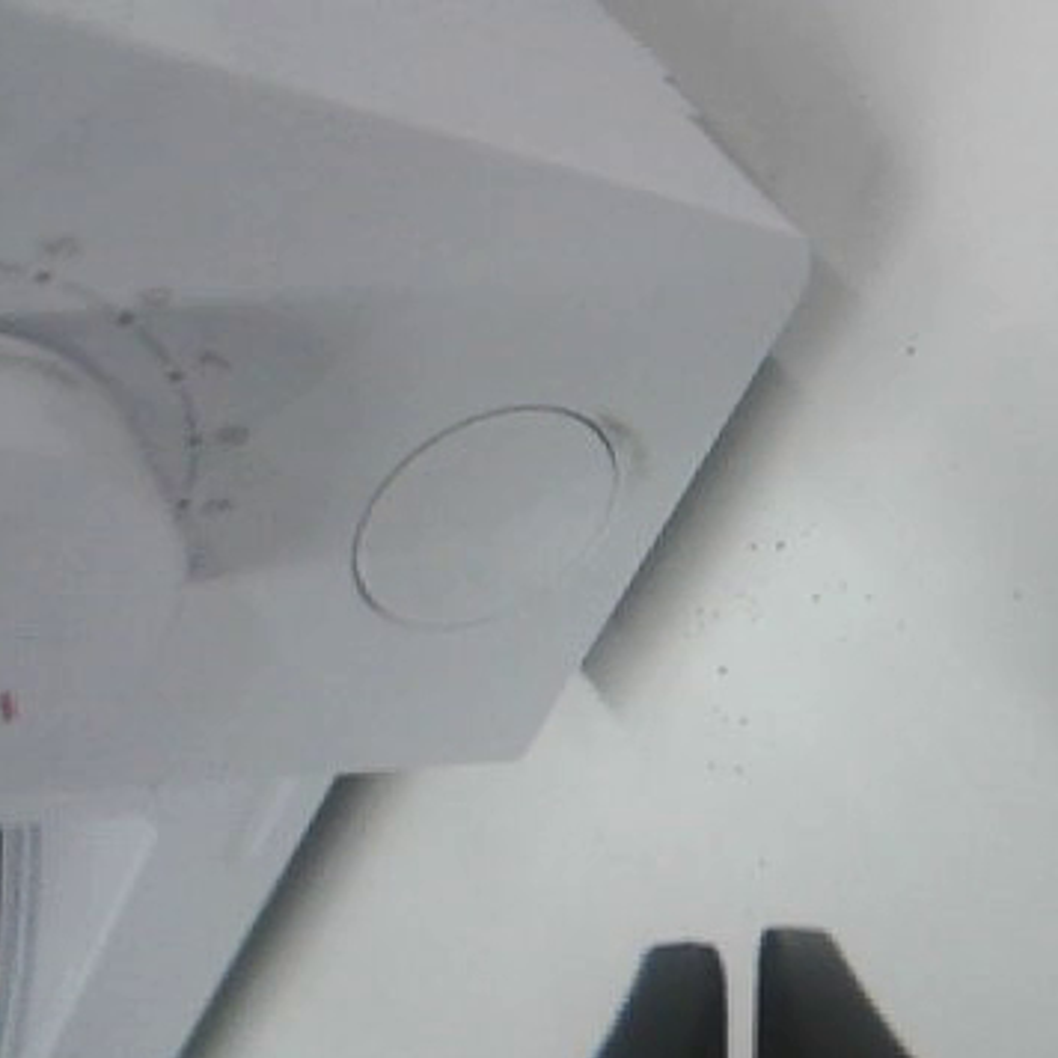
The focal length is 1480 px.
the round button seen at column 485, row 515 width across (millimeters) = 34
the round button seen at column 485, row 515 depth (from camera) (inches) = 7.0
